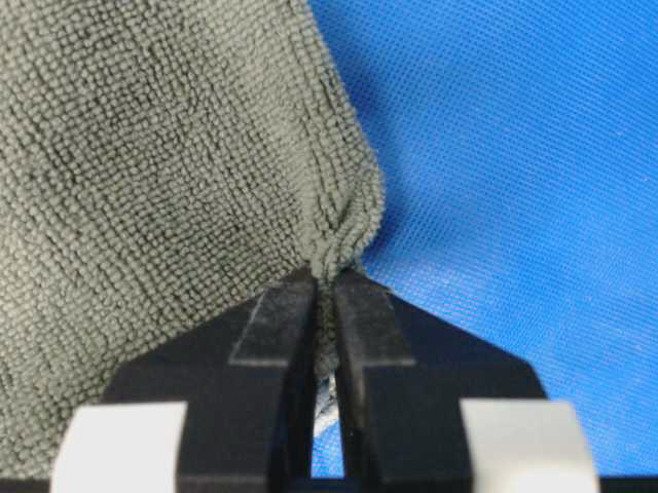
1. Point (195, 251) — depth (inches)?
The depth is 6.5in.
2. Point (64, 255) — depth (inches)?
The depth is 6.3in.
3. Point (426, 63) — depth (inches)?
The depth is 6.2in.
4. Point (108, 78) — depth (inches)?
The depth is 6.3in.
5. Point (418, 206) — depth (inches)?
The depth is 6.5in.
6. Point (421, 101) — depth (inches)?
The depth is 6.2in.
